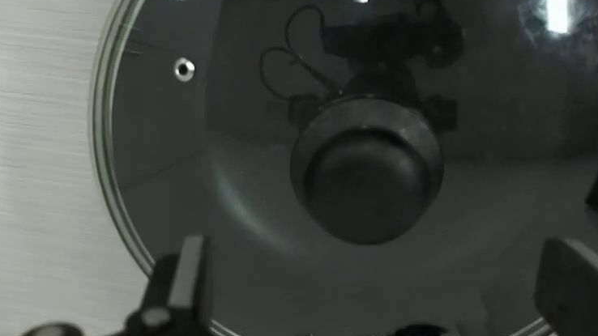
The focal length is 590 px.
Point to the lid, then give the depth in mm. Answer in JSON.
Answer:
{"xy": [243, 221], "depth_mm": 357}

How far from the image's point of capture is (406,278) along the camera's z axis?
0.349 m

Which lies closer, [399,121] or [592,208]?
[399,121]

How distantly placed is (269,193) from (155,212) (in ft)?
0.246

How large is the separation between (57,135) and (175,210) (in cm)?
13.4

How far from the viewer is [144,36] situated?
0.883ft

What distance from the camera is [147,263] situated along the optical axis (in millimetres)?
295

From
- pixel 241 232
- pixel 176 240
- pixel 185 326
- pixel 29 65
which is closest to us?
pixel 185 326

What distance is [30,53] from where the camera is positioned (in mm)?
388

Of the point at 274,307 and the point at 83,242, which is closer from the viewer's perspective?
the point at 274,307

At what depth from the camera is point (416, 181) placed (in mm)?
212

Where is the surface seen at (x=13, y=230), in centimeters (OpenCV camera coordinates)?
(-21.3, 4.7, 43.1)

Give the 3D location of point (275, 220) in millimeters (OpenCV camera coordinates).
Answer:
(-15, 32, 360)

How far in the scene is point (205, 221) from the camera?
13.51 inches

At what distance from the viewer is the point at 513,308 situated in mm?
303

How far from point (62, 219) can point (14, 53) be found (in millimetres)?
120

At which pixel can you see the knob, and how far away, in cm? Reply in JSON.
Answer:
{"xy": [366, 182], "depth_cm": 21.6}

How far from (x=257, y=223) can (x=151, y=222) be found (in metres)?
0.074

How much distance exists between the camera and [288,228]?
0.360 metres
